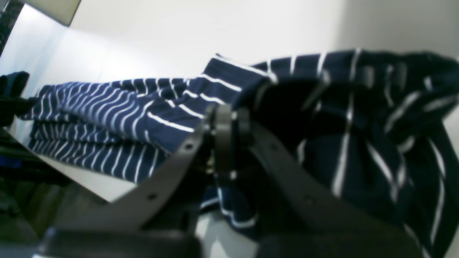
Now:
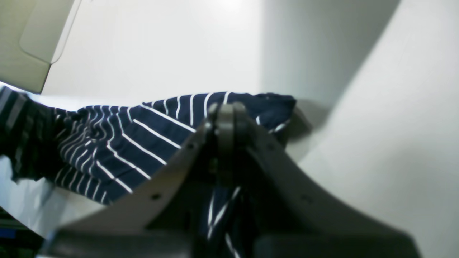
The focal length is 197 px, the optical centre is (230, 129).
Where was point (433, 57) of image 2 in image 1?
out of view
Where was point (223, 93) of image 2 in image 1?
[290, 59]
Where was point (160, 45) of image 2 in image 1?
out of view
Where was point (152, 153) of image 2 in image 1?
[195, 109]
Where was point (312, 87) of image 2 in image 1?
hidden
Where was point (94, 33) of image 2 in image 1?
out of view
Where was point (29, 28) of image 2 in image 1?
out of view
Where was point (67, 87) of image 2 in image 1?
[101, 23]
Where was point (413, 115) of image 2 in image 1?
out of view
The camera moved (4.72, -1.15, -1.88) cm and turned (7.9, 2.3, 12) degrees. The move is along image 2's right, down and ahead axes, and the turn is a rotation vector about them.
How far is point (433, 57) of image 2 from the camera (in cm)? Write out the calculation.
In image 1: out of view, so can't triangulate
Depth by eye ≈ 16.5 cm
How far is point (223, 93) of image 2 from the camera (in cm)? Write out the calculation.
In image 1: (290, 59)
Lens distortion: small
Corrected for the turn = (290, 59) rotated by (-7.9, -2.3, -12) degrees = (267, 79)
Disparity in x = 267 - 223 = 44 px
Pixels from centre = 267 - 230 = 37 px
Depth = (focal length × move right - pixels from centre × move ahead) / disparity = (197 × 4.72 - 37 × (-1.88)) / 44 = (929.84 - (-69.56)) / 44 = 999.4 / 44 = 22.7 cm
